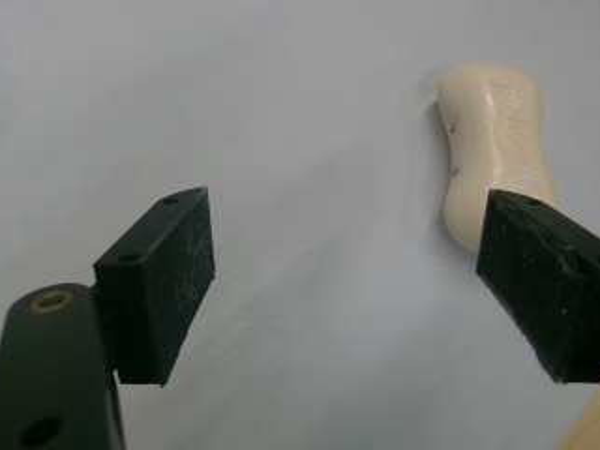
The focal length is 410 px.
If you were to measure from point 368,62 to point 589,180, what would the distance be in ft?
0.43

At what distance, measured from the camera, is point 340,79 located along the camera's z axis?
0.669 feet

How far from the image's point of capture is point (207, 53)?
19.9cm

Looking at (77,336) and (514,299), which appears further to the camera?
(514,299)

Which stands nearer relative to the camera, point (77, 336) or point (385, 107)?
point (77, 336)

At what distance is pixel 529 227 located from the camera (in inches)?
3.32

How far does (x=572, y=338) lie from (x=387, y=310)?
10.0 centimetres

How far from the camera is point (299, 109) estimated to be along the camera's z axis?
0.20 metres

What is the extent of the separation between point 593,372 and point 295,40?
19.1 cm

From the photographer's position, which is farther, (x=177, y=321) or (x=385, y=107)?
(x=385, y=107)

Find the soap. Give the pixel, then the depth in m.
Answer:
[494,152], 0.166 m

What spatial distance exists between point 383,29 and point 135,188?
15.2 centimetres

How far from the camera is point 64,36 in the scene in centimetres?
19.3

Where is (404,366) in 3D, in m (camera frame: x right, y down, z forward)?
(0.042, 0.058, 0.163)

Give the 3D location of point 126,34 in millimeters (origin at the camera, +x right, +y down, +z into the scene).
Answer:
(-82, -91, 197)

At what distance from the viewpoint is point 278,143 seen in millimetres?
189

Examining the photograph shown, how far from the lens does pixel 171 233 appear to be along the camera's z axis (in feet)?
0.28

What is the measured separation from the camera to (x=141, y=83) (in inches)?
7.49
